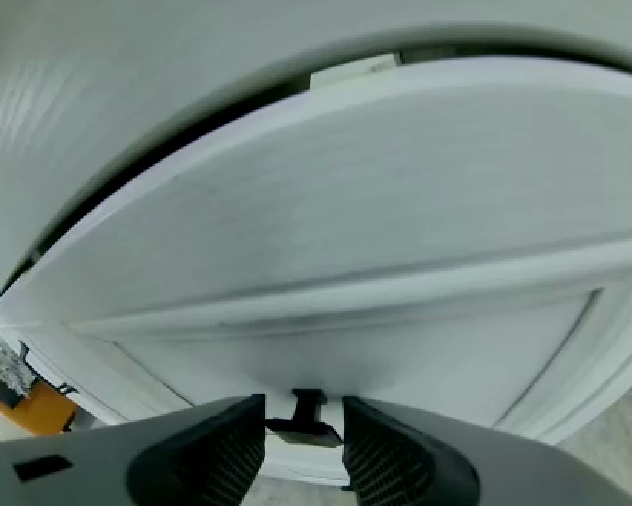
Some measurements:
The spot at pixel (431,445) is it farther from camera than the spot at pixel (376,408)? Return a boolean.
False
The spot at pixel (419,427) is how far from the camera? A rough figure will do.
Roughly 6 centimeters.
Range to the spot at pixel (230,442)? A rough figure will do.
Roughly 7 centimeters.
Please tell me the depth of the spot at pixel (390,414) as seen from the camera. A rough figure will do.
Roughly 7 centimeters.
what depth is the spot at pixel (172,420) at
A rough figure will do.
Roughly 6 centimeters.
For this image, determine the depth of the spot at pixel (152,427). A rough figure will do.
Roughly 5 centimeters.
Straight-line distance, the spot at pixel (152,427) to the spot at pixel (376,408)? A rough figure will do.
Roughly 8 centimeters.
